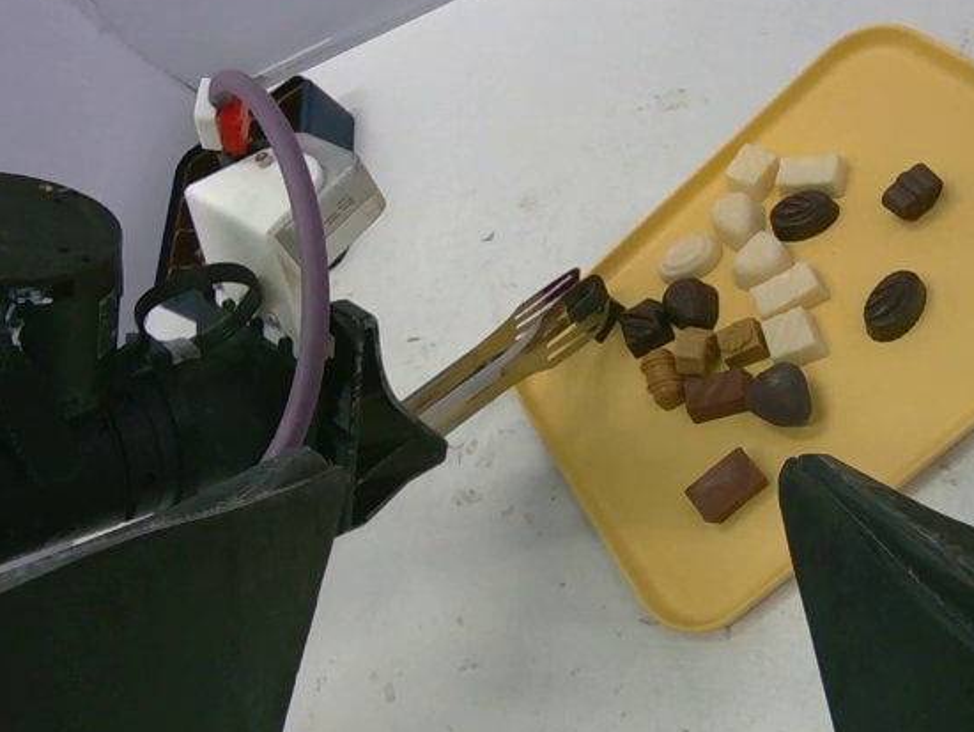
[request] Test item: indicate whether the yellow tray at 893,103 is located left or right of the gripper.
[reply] right
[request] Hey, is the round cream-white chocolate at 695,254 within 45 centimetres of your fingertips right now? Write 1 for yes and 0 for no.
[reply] 1
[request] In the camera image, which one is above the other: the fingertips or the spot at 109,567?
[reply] the fingertips
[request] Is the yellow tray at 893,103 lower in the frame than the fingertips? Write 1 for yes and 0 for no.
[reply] 0
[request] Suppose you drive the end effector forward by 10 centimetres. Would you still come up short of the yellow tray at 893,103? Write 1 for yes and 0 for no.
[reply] 1
